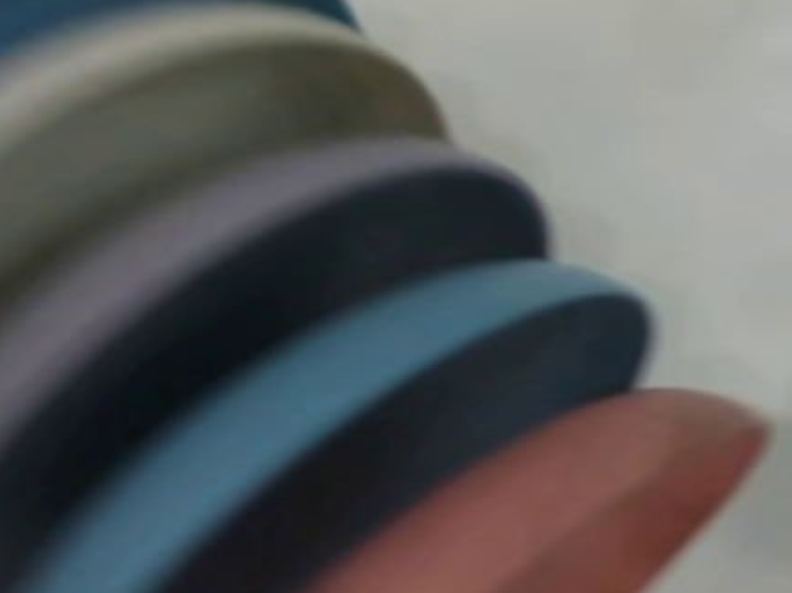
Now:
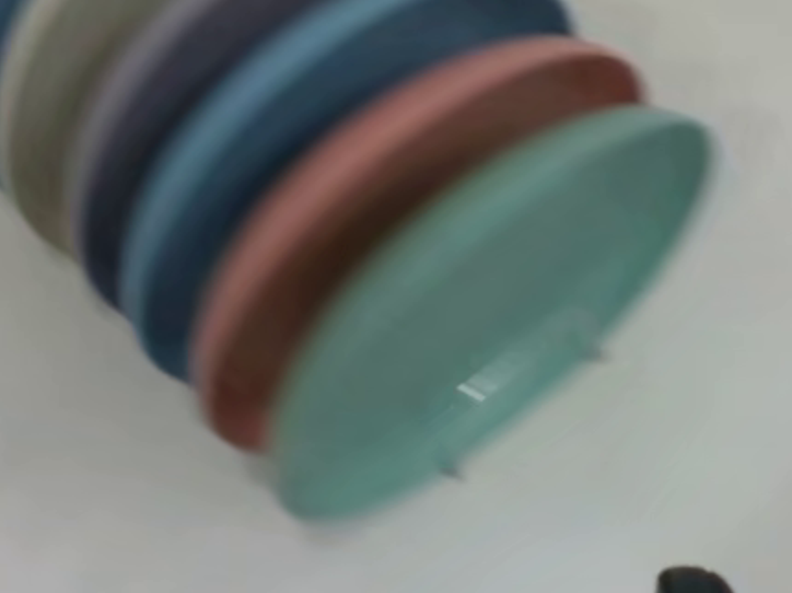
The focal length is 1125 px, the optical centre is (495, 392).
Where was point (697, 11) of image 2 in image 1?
[733, 308]
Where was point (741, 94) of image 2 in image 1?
[787, 420]
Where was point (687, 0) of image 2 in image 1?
[722, 293]
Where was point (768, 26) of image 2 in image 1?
out of view
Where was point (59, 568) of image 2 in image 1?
out of view
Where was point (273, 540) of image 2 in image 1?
out of view
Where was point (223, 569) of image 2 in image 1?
out of view
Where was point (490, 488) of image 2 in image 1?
out of view
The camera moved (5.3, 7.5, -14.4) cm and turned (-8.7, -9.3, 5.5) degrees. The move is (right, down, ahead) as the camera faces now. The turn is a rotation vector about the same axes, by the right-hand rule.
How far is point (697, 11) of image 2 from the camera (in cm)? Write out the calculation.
Same point in image 1: (733, 308)
Lens distortion: small
Without the rotation = (733, 308) rotated by (8.7, 9.3, -5.5) degrees = (923, 90)
Parallax in x = 923 - 697 = 226 px
Pixels from centre = 923 - 495 = 428 px
Depth = (focal length * move right - pixels from centre * move ahead) / parallax = (1125 * 5.3 - 428 * (-14.4)) / 226 = (5962.5 - (-6163.2)) / 226 = 12125.7 / 226 = 53.7 cm
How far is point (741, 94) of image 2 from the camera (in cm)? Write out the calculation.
Same point in image 1: (787, 420)
Lens distortion: small
Without the rotation = (787, 420) rotated by (8.7, 9.3, -5.5) degrees = (989, 205)
Parallax in x = 989 - 741 = 248 px
Pixels from centre = 989 - 495 = 494 px
Depth = (focal length * move right - pixels from centre * move ahead) / parallax = (1125 * 5.3 - 494 * (-14.4)) / 248 = (5962.5 - (-7113.6)) / 248 = 13076.1 / 248 = 52.7 cm
